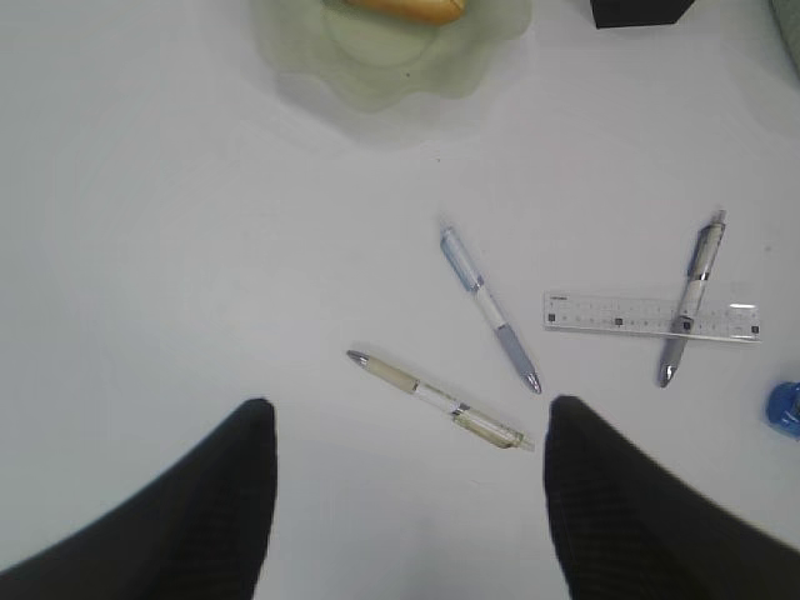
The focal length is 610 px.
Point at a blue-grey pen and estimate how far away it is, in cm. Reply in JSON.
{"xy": [473, 281], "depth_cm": 46.2}
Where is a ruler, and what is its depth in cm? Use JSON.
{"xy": [568, 311], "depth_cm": 47.2}
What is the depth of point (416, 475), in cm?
44.2
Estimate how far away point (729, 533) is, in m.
0.074
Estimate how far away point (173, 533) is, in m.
0.074
